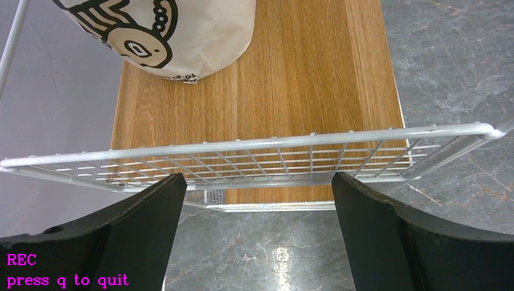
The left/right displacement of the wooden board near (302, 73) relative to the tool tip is 29 mm to the right.
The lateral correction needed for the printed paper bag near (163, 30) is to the left.
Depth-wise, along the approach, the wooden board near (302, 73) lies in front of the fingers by 63 mm.
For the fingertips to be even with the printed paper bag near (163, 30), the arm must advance 50 mm.
